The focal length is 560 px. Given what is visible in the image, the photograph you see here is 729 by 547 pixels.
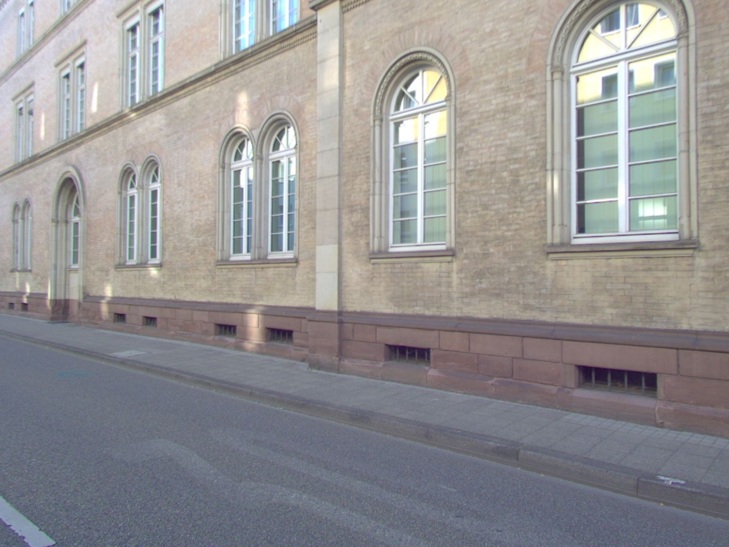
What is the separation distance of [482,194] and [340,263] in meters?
2.68

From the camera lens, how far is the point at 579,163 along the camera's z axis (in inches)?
255

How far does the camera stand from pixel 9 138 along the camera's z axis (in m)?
23.9

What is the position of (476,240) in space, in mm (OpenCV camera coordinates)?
(1436, -415, 7154)

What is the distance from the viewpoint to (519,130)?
673 centimetres

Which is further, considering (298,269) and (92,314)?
(92,314)

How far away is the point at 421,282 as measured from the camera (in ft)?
25.4

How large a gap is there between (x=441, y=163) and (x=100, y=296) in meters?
12.6

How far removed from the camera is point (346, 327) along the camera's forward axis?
8666 mm

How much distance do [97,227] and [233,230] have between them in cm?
697

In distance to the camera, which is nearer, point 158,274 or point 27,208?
point 158,274

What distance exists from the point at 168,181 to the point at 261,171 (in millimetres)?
3727

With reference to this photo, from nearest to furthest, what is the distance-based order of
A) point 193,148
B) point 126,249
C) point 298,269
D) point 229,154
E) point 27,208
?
point 298,269 < point 229,154 < point 193,148 < point 126,249 < point 27,208

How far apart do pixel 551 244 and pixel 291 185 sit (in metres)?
5.82

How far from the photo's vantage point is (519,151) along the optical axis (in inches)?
265

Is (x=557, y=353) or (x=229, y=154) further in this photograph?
(x=229, y=154)

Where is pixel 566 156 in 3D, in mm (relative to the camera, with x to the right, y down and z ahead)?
(2322, -1307, 6375)

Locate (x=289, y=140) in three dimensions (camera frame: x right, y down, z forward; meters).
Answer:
(-1.42, -2.46, 10.62)

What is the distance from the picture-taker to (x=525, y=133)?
6678 millimetres

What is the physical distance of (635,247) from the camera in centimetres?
574

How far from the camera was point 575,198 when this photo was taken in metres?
6.44

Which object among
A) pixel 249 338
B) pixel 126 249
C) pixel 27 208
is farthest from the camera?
pixel 27 208

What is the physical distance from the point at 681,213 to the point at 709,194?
865 mm
